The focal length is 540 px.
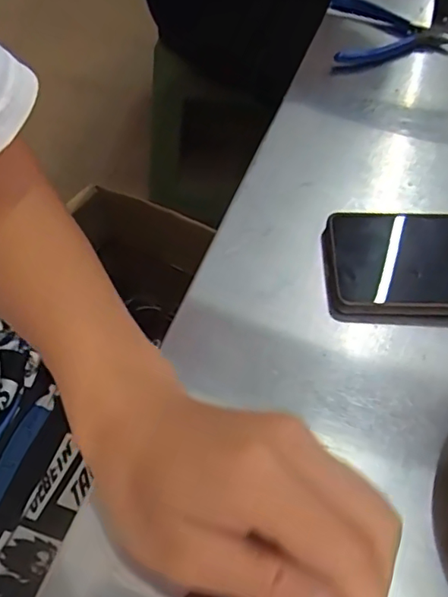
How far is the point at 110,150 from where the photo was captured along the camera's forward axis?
2.050m

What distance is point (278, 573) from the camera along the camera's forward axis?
7.64 inches

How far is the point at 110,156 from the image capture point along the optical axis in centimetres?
205.9

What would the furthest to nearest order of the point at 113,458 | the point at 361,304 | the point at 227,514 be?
the point at 361,304 → the point at 113,458 → the point at 227,514

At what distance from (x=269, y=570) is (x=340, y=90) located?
1.521 feet

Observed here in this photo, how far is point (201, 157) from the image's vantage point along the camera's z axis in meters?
1.255

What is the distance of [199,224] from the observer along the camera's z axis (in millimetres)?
875

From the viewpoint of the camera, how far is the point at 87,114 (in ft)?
6.864

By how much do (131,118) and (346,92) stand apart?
1.580 meters

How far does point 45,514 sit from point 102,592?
0.170m

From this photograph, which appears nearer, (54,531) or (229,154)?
(54,531)

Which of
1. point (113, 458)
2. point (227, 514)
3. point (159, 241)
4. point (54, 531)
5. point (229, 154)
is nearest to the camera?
point (227, 514)

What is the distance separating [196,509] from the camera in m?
0.197

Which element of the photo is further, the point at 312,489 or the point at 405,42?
the point at 405,42

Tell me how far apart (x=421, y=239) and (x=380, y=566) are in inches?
9.08

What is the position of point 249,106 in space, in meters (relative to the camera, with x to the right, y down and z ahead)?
(0.048, -0.361, 1.005)

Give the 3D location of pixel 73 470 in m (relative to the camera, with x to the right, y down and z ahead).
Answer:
(-0.114, 0.130, 0.408)

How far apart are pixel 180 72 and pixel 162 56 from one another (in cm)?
4.6

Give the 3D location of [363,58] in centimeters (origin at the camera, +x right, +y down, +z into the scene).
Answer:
(13.0, -22.3, 49.5)

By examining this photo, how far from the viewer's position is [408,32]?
0.515m

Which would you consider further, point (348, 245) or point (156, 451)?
point (348, 245)

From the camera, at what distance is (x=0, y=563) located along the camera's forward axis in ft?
1.356

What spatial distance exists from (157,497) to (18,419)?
0.268 meters
